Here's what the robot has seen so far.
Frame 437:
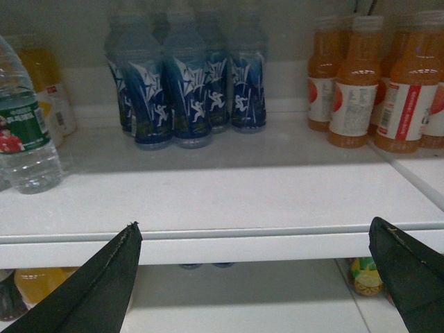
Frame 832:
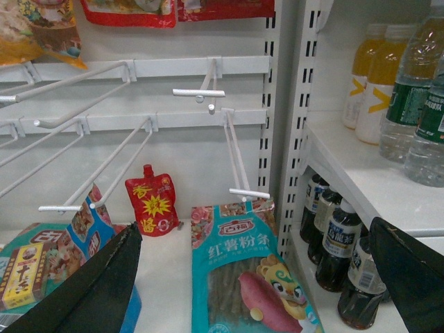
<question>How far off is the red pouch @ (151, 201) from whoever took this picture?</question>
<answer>Approximately 23.8 in</answer>
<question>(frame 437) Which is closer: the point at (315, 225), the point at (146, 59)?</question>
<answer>The point at (315, 225)</answer>
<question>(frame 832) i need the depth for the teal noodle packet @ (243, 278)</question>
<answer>Approximately 18.6 in</answer>
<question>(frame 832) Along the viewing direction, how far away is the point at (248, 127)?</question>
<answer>Approximately 23.3 in</answer>
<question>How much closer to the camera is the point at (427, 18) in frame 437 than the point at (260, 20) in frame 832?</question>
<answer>5.3 in</answer>
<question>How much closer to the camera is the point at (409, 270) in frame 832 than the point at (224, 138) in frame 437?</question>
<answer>17.1 in</answer>
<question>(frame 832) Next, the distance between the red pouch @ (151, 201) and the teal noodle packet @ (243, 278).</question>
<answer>Approximately 10.2 in</answer>
